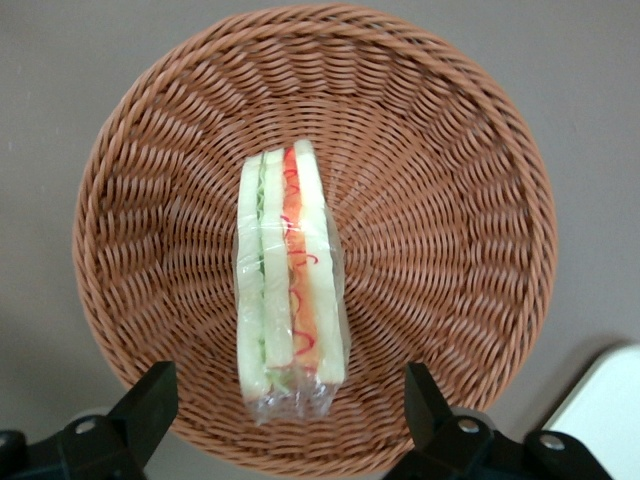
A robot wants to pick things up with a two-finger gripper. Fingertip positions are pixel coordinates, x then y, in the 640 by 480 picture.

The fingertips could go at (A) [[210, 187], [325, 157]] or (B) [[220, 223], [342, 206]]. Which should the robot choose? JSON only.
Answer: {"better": "B", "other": "off_balance"}

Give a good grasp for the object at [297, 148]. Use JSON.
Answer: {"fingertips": [[214, 281], [358, 252]]}

